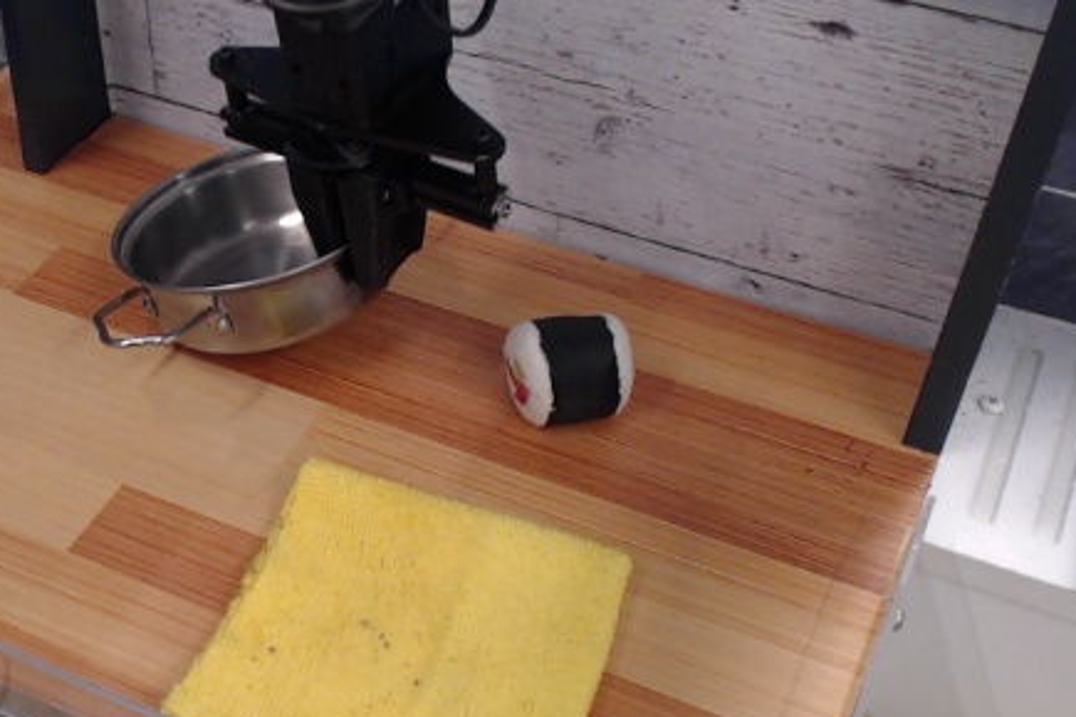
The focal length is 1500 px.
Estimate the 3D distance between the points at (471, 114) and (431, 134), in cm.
1.3
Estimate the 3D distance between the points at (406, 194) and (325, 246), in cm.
4.1
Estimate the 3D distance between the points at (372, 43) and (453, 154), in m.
0.04
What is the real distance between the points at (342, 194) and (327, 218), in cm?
1.1
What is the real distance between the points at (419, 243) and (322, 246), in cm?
3.2
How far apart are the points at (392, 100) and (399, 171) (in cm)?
2.1
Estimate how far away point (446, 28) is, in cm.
44.2
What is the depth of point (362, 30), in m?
0.41
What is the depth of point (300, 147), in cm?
45.1
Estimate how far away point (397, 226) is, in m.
0.45
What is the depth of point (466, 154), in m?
0.42
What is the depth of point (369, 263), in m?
0.47
